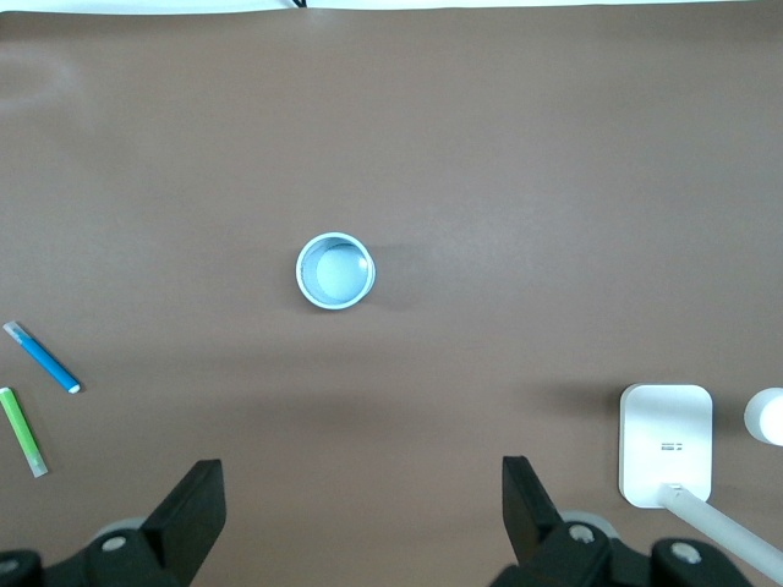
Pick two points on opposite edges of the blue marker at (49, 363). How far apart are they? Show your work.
Actual span ≈ 13.8 cm
Edges: (7, 322), (78, 391)
Span in the image = sqrt((78 - 7)^2 + (391 - 322)^2) = 99 px
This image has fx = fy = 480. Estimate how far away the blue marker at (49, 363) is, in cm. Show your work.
Distance from the camera = focal length * actual span / span in the image = 480 * 13.8 / 99 = 66.9 cm
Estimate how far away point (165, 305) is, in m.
0.651
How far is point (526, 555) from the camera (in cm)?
11.8
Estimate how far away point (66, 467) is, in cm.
65.9
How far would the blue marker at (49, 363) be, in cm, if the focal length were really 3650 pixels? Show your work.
Distance from the camera = focal length * actual span / span in the image = 3650 * 13.8 / 99 = 508.8 cm
